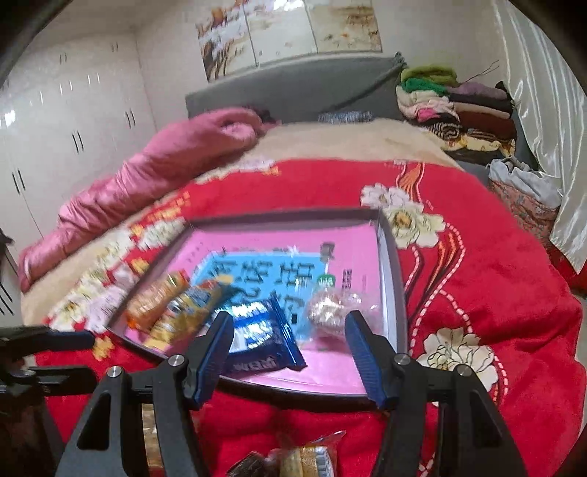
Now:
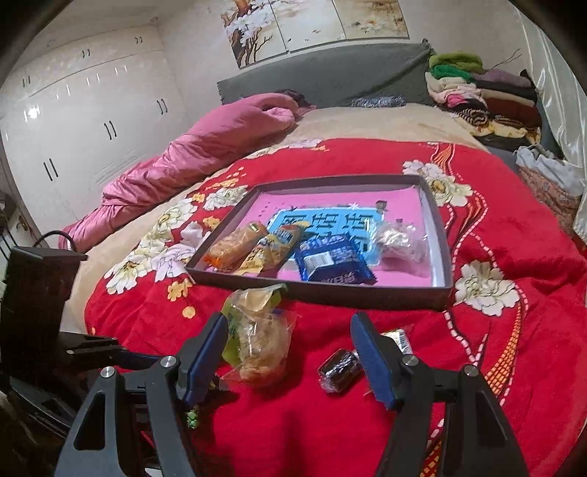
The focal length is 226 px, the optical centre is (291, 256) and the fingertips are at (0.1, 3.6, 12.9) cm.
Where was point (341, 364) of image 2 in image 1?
[249, 473]
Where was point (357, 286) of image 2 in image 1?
[272, 384]
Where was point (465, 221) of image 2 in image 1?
[435, 272]
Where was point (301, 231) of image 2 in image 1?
[223, 290]
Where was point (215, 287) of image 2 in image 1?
[133, 352]
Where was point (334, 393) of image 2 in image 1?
out of view
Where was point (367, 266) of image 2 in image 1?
[295, 344]
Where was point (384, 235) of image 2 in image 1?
[317, 307]
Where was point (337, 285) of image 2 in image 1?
[247, 380]
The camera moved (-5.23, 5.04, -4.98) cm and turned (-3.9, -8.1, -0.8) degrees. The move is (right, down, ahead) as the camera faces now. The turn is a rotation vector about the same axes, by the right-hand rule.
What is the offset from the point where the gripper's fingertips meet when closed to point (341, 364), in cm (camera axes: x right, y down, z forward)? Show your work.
Match in image 1: (249, 473)
Lens distortion: too large to triangulate
Depth by eye ~ 15.3 cm
Right of the camera ~ 3.8 cm
Down from the camera ~ 8.1 cm
From the fingertips = (right, down, depth) - fingertips = (3.8, 8.1, 15.3) - (0.1, 3.6, 12.9) = (3.7, 4.5, 2.4) cm
Between the fingers? no
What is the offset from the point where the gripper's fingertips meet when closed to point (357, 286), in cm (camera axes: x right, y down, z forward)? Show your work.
Match in image 1: (272, 384)
Lens distortion: too large to triangulate
Depth by eye ~ 18.3 cm
Right of the camera ~ 5.6 cm
Down from the camera ~ 2.5 cm
From the fingertips = (right, down, depth) - fingertips = (5.6, 2.5, 18.3) - (0.1, 3.6, 12.9) = (5.5, -1.1, 5.4) cm
Between the fingers? no
